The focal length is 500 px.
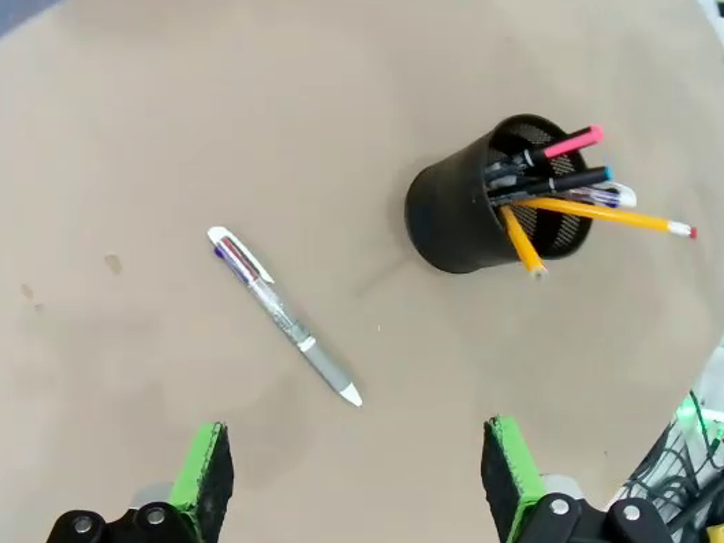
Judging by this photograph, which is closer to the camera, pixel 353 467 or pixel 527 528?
pixel 527 528

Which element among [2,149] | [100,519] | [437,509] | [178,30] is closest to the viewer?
[100,519]

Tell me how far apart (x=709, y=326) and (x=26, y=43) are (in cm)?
67.5

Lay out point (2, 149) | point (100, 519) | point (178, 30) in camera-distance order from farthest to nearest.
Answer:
1. point (178, 30)
2. point (2, 149)
3. point (100, 519)

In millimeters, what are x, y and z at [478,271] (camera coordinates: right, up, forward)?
(83, 0, 344)

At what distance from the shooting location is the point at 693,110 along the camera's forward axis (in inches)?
18.72

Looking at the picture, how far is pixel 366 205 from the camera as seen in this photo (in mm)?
319

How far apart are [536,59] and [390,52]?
0.141 meters

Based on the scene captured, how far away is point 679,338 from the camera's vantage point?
0.429m

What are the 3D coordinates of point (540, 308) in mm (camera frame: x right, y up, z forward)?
(136, -27, 362)

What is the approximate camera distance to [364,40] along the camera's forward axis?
328mm

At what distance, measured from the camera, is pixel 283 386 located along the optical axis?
29.2 cm

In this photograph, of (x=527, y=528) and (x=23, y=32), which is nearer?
(x=527, y=528)

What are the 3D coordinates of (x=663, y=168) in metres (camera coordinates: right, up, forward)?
(0.308, 0.108, 0.436)

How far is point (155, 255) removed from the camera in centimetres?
27.3

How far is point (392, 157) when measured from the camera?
12.91 inches

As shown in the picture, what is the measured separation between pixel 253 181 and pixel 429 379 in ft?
0.565

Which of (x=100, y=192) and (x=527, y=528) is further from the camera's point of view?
(x=100, y=192)

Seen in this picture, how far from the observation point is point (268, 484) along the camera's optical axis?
0.284 metres

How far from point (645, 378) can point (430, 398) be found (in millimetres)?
235

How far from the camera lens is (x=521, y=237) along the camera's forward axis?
239 millimetres

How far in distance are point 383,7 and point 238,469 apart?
336mm
